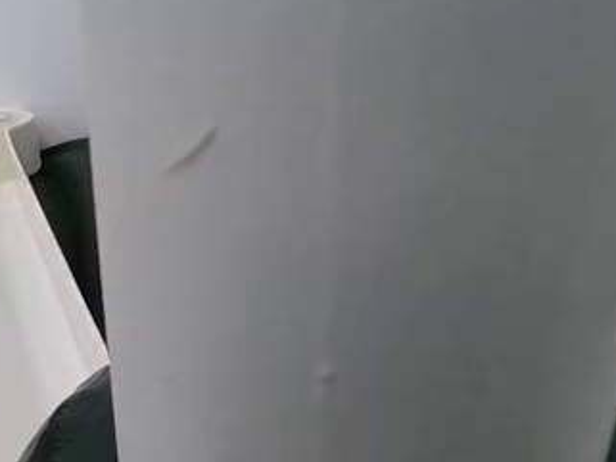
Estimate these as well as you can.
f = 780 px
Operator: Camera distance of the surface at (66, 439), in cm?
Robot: About 6 cm
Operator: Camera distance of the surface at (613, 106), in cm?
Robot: About 5 cm
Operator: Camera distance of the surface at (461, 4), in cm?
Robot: About 5 cm
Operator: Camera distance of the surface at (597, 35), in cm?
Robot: About 5 cm
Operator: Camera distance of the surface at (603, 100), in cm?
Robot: About 5 cm
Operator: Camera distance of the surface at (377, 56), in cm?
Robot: About 5 cm
